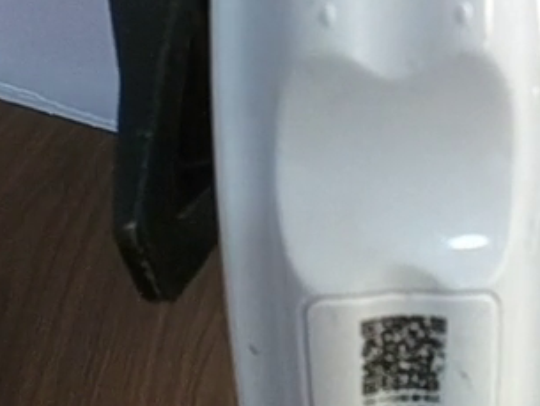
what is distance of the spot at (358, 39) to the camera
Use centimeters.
Approximately 6.7cm.
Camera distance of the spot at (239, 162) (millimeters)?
Approximately 74mm.
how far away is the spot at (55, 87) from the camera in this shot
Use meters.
Approximately 0.687m.
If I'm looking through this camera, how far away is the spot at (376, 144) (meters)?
Approximately 0.069m.
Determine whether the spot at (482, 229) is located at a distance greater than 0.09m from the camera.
No.
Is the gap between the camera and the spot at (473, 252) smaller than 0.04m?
No.
